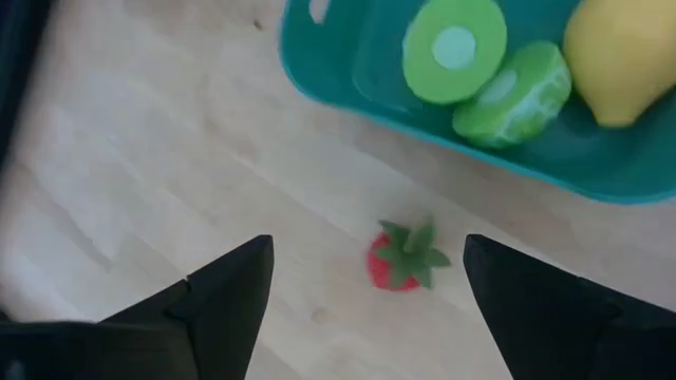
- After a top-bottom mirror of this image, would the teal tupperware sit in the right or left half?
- Right
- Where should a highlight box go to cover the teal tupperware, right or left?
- Right
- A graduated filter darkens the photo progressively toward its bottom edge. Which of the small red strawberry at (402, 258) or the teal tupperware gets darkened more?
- The small red strawberry
